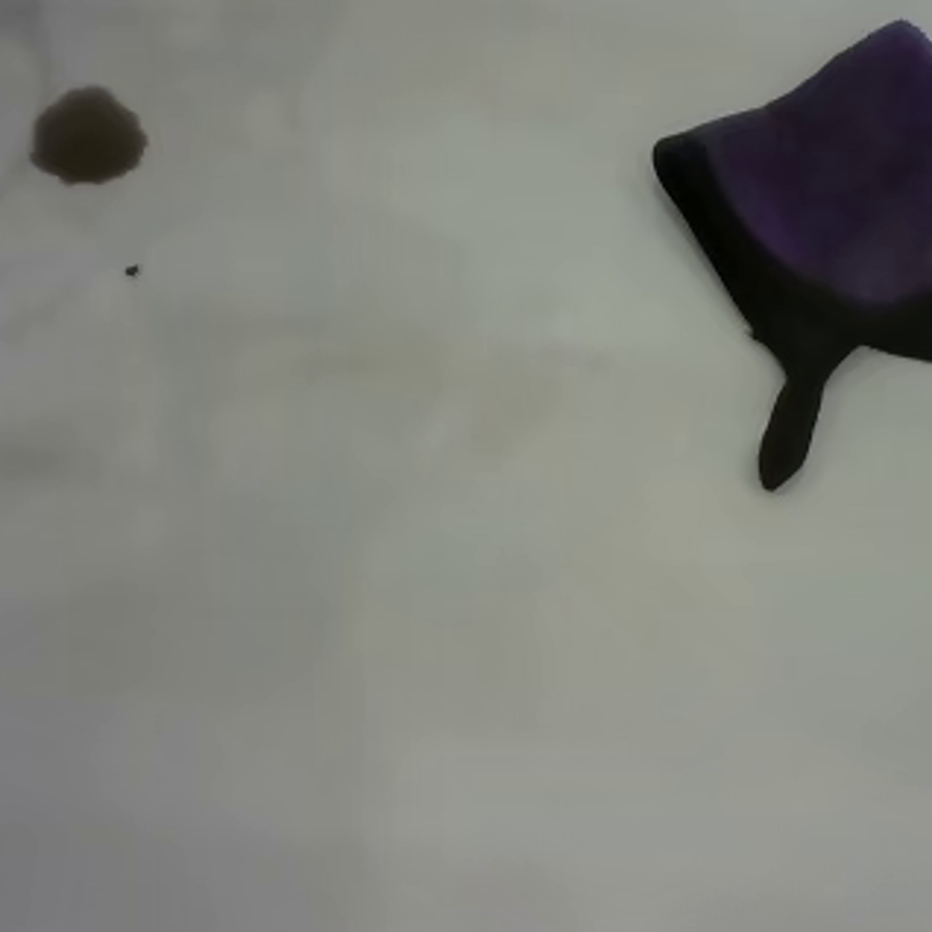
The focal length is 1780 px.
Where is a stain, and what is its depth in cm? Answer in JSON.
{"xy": [89, 139], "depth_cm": 59.3}
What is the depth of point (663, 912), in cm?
46.8
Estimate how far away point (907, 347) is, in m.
0.558
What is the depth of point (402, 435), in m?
0.540
